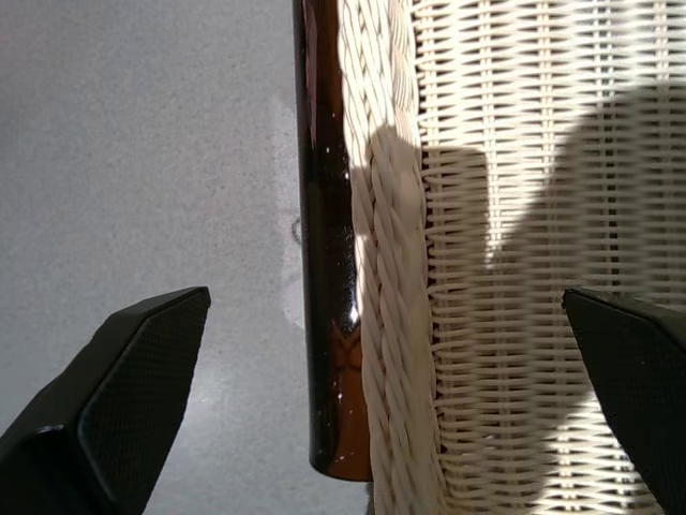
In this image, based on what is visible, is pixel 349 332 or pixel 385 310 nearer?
pixel 385 310

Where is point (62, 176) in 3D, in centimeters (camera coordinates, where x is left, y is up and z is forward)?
(40.3, 12.3, 60.6)

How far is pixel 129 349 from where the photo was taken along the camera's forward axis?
0.076 m

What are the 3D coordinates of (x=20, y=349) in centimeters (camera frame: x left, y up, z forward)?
(47.0, -13.1, 61.3)

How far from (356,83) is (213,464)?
591 millimetres

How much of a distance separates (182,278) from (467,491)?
0.486 metres

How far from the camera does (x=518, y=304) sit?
18.5 cm

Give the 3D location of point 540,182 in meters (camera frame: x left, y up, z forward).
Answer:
(-0.088, 0.034, 0.183)

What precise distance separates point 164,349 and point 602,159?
0.187 meters

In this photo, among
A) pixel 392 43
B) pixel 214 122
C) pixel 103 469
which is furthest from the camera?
pixel 214 122

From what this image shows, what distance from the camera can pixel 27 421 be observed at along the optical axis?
6.1 centimetres

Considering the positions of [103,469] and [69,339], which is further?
[69,339]

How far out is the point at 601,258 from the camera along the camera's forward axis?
182 mm

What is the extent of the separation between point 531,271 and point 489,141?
6.0 cm

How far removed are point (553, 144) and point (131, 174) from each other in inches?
22.14

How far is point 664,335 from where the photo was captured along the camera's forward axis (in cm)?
7.4

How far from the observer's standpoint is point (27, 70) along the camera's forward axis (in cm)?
61.9

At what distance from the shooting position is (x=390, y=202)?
136 mm

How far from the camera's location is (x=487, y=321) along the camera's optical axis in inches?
7.32

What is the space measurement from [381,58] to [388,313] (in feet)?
0.267

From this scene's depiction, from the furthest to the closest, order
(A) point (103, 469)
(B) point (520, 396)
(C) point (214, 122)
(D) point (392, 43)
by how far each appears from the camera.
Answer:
(C) point (214, 122) → (B) point (520, 396) → (D) point (392, 43) → (A) point (103, 469)

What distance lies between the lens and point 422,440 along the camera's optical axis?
15.3 centimetres
